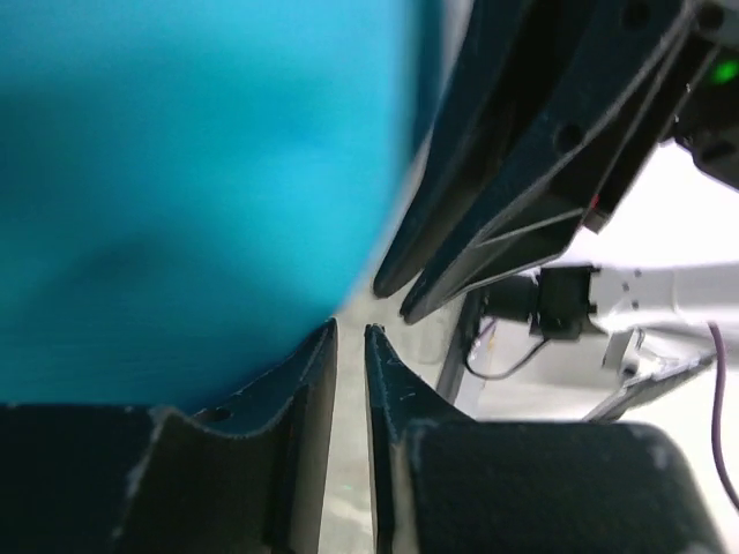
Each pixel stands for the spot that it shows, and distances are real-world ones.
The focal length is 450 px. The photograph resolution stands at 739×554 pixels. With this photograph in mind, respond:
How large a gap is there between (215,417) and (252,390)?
15 mm

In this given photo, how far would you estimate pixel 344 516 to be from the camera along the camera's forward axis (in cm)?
23.1

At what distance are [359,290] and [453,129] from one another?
0.074 m

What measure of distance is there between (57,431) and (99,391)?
2.44 inches

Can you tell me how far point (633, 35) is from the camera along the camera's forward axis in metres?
0.120

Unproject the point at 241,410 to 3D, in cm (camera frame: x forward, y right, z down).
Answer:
(7.7, -2.2, 2.2)

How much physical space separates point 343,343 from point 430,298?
5.0 cm

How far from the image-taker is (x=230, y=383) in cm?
11.8

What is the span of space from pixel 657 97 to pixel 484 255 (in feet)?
0.256

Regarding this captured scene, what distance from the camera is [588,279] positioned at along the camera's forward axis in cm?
50.9

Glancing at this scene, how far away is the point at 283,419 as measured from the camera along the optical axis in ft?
0.232

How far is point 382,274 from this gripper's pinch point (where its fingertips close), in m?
0.028

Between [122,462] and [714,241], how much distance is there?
89.7cm

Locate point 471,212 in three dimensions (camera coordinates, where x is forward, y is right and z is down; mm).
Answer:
(151, 35, -22)

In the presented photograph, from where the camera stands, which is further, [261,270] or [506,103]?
[506,103]

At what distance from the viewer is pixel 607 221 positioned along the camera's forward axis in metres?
0.181

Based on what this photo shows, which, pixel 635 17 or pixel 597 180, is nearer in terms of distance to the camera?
pixel 635 17

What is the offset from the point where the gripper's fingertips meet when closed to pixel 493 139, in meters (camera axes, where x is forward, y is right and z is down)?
(0.015, 0.052, -0.069)

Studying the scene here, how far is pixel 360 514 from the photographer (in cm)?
25.0

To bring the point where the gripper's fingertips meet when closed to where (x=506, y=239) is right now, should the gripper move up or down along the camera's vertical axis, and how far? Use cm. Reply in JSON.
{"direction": "up", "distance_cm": 3.3}

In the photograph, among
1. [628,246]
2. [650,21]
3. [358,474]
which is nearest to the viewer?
[650,21]

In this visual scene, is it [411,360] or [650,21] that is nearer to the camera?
[650,21]

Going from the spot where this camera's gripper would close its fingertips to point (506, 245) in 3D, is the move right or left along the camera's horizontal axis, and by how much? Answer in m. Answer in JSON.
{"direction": "right", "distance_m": 0.061}

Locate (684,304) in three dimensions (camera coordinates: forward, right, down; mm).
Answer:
(432, 306, 23)

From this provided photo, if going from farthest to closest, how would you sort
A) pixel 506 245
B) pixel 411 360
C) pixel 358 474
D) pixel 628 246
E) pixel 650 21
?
pixel 628 246 > pixel 411 360 > pixel 358 474 > pixel 506 245 > pixel 650 21

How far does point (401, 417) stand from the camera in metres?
0.074

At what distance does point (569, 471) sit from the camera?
31 millimetres
